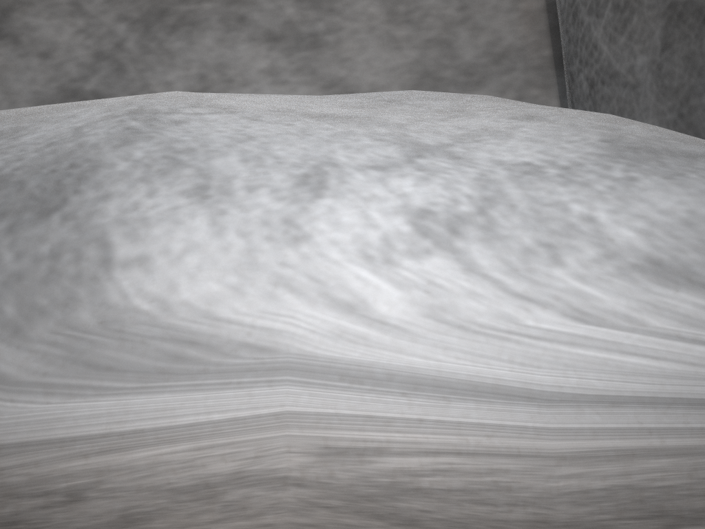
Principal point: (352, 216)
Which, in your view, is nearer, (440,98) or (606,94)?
(440,98)

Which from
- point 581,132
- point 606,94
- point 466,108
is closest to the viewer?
point 581,132

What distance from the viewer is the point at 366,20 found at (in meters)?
0.44

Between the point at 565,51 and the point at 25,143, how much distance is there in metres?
0.33

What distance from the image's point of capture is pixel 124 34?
1.46 ft

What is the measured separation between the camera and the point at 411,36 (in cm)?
44

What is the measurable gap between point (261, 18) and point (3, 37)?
0.63ft

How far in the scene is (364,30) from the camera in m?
0.44

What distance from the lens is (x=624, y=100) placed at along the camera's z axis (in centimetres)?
36

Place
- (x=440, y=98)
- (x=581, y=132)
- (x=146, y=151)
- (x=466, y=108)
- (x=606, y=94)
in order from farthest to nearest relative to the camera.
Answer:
(x=606, y=94)
(x=440, y=98)
(x=466, y=108)
(x=581, y=132)
(x=146, y=151)

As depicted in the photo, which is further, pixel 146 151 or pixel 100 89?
pixel 100 89

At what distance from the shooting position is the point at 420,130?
225 millimetres

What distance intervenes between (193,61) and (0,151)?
0.26m

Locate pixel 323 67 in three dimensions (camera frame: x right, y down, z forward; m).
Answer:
(-0.02, -0.11, 0.44)

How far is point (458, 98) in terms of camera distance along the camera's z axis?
0.30 meters

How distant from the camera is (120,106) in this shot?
23 centimetres

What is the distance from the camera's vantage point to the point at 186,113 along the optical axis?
0.22 m

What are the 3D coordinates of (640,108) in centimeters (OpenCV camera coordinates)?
(17, -6, 35)

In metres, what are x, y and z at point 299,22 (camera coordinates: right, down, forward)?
(-0.04, -0.14, 0.44)

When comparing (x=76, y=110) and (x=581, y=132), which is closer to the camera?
(x=581, y=132)

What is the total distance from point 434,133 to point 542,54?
25cm

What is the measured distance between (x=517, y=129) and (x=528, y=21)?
0.25 metres

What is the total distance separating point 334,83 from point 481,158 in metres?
0.26
